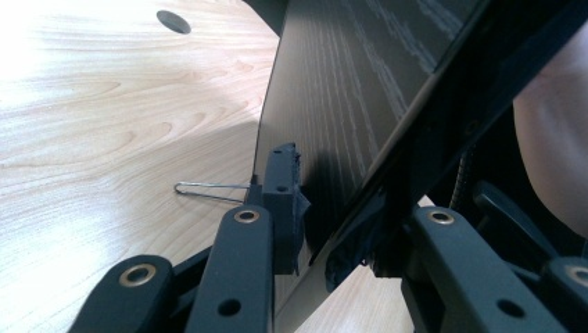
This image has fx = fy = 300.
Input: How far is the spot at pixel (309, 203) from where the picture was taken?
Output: Roughly 9.8 cm
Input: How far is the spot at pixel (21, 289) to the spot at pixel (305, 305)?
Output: Roughly 18.2 cm
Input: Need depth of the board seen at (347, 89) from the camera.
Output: Roughly 8.3 cm
